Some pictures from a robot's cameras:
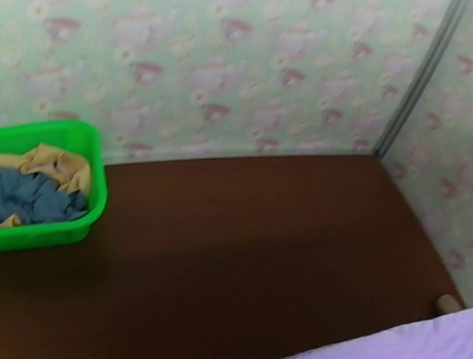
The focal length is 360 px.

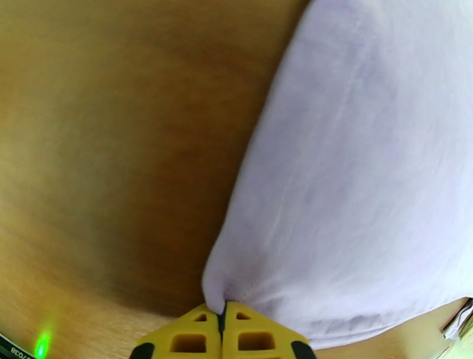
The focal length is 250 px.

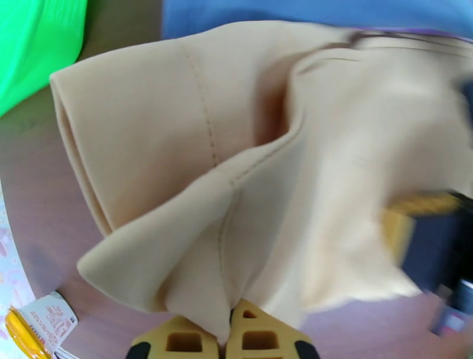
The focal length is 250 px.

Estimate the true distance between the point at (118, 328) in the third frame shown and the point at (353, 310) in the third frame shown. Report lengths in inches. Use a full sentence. The straight-line distance between the point at (118, 328) in the third frame shown and the point at (353, 310) in the third frame shown is 11.1 in.
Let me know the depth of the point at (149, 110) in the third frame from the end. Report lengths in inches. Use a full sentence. In camera coordinates, the point at (149, 110) in the third frame from the end has a depth of 28.5 in.
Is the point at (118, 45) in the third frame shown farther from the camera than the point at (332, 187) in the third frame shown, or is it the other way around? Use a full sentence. Out of the point at (118, 45) in the third frame shown and the point at (332, 187) in the third frame shown, the one further from the camera is the point at (118, 45) in the third frame shown.
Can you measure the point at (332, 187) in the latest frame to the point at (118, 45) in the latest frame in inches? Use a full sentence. The estimated distance from the point at (118, 45) in the latest frame to the point at (332, 187) in the latest frame is 8.5 in.
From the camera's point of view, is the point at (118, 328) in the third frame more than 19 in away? no
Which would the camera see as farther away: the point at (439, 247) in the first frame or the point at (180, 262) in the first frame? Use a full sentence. Given the point at (439, 247) in the first frame and the point at (180, 262) in the first frame, the farther one from the lens is the point at (439, 247) in the first frame.
